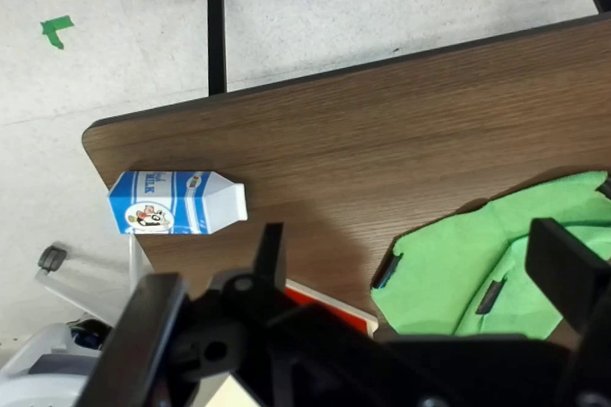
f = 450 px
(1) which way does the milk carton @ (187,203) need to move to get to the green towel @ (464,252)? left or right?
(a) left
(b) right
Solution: b
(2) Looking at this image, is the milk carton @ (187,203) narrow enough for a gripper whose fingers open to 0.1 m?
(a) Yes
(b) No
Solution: a
